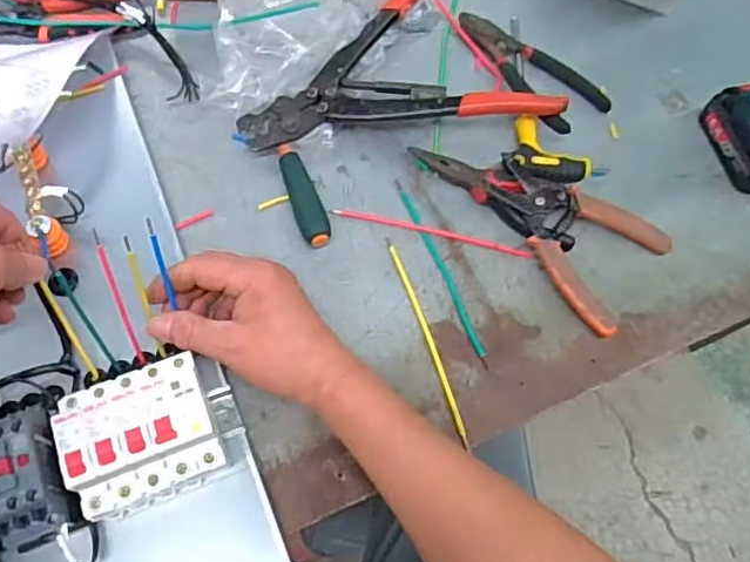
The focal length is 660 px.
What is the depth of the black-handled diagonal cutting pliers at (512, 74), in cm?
60.9
